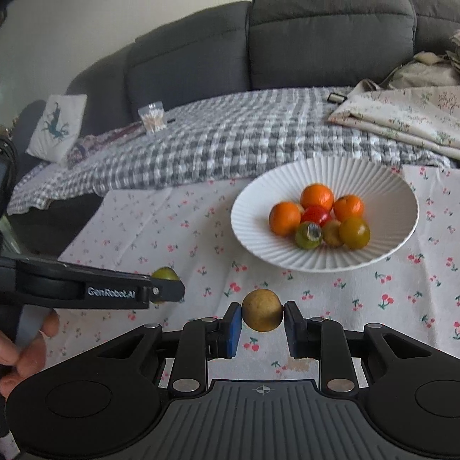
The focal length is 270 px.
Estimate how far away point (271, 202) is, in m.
0.339
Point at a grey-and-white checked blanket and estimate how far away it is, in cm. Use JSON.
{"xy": [242, 134], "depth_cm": 44.7}
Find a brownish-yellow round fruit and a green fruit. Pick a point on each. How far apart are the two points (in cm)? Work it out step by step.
Brownish-yellow round fruit: pixel (262, 309), depth ~ 13.1 cm
Green fruit: pixel (309, 234), depth ~ 25.1 cm
Difference in the image plane ~ 6.1 cm
Depth difference = 25.1 - 13.1 = 12.0 cm
Distance = sqrt(difference in the image plane**2 + depth difference**2) = sqrt(6.1**2 + 12.0**2) = 13.5 cm
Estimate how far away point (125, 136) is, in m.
0.819
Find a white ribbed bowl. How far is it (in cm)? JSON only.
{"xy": [392, 206], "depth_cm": 27.6}
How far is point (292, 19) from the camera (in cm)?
65.3
